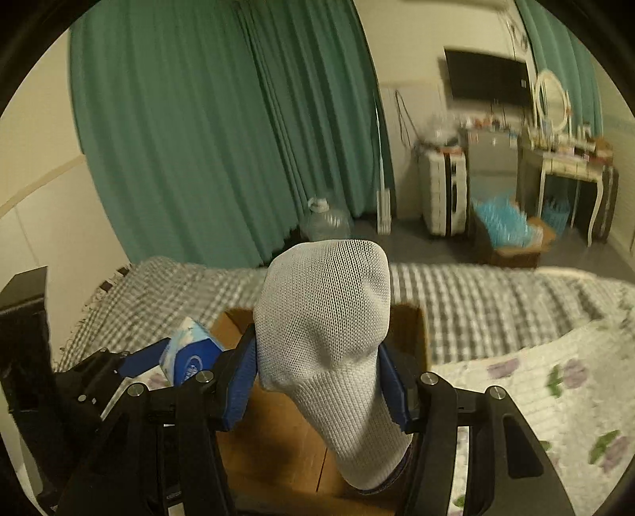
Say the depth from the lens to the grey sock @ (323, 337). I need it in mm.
92 mm
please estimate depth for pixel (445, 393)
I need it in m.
0.063 m
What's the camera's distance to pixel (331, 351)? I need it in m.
0.091 m
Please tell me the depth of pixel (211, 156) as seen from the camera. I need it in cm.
122.0 cm
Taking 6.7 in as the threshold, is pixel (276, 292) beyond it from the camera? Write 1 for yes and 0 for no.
0
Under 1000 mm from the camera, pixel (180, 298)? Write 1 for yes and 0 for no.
1
